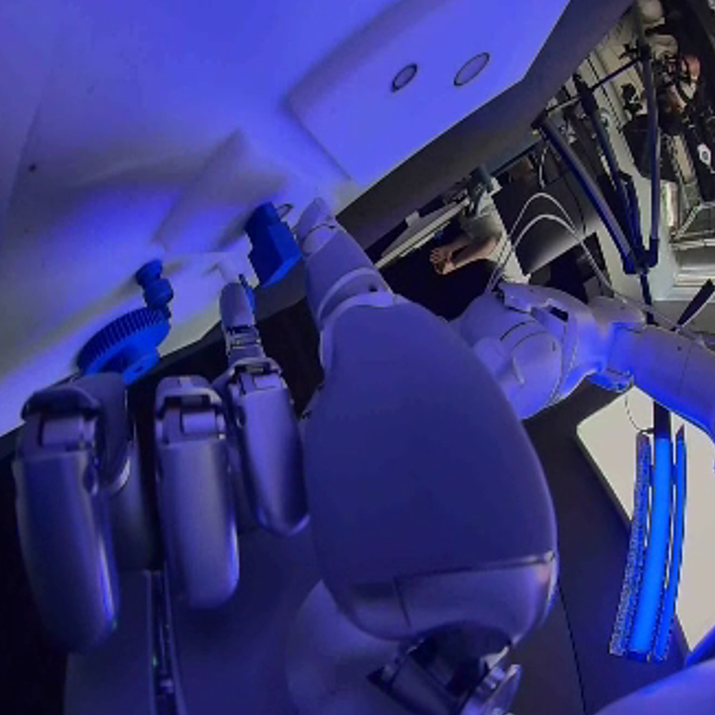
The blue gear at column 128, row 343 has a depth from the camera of 0.128 m.
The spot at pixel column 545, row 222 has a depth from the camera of 1.249 m.
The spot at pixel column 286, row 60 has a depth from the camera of 0.067 m.
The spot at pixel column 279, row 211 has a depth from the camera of 0.140 m.
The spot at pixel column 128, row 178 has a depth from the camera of 0.061 m.
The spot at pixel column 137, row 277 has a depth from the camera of 0.106 m.
